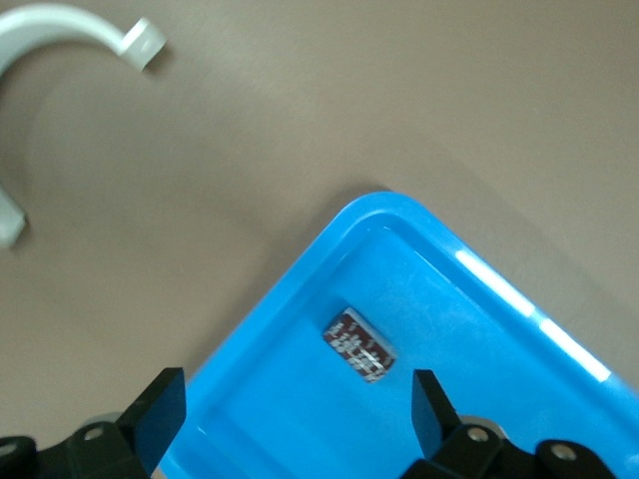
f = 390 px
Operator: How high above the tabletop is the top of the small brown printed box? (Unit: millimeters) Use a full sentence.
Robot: Measured up from the tabletop, the highest point of the small brown printed box is at 24 millimeters.
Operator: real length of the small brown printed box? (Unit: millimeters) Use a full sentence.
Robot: Tip to tip, the small brown printed box measures about 48 millimeters.
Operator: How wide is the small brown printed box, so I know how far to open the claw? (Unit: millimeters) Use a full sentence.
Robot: The real-world width of the small brown printed box is close to 29 millimeters.
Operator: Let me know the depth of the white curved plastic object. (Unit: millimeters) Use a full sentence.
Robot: From the lens, the white curved plastic object is about 263 millimeters away.
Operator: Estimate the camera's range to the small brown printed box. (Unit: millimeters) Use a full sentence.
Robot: The small brown printed box appears at a camera distance of 264 millimeters.
